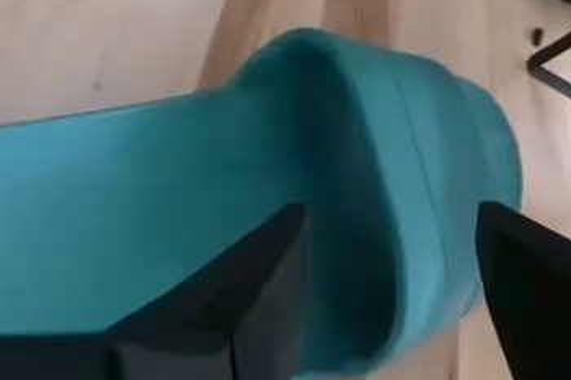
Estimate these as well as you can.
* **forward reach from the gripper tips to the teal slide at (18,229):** 12 mm
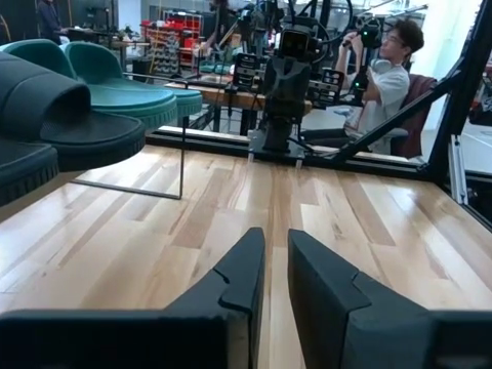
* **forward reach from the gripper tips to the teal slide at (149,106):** 213 mm
